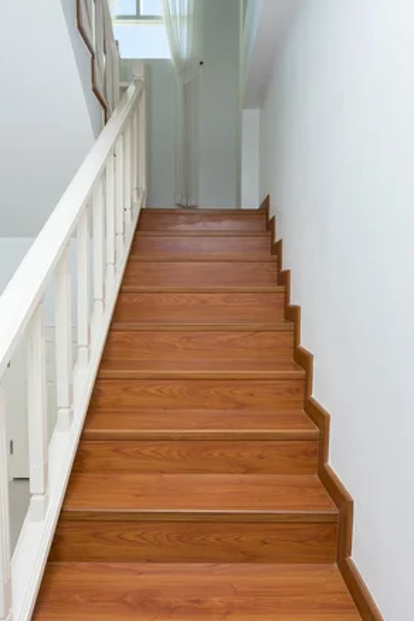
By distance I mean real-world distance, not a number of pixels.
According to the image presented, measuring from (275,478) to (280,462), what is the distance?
0.07 metres

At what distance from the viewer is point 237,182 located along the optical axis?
18.4 feet

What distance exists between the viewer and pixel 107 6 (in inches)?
127

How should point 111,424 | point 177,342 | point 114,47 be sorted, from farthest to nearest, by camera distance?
point 114,47
point 177,342
point 111,424

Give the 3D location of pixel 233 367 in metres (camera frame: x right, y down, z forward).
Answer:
(0.12, 0.25, 2.77)

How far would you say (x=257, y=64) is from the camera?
3.99 metres

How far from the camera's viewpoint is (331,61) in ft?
7.13

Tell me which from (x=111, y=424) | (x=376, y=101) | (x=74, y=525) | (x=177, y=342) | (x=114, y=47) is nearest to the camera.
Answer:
(x=376, y=101)

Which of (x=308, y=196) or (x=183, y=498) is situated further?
(x=308, y=196)

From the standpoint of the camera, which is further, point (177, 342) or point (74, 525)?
point (177, 342)

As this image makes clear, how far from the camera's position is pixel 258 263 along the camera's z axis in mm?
3564

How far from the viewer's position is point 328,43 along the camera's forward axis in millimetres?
2230

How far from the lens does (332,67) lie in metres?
2.15

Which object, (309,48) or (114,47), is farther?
(114,47)

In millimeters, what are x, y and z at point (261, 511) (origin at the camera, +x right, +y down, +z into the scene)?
(171, 628, 1972)

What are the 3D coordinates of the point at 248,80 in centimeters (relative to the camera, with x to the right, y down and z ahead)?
(29, -158, 435)

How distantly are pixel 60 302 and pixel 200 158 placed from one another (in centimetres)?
450

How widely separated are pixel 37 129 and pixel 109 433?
1.66 meters

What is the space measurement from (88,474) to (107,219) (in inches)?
44.4

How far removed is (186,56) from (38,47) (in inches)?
98.4

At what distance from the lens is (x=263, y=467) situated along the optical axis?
2.29m

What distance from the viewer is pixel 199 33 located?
4.84 meters

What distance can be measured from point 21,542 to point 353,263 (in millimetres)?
1205
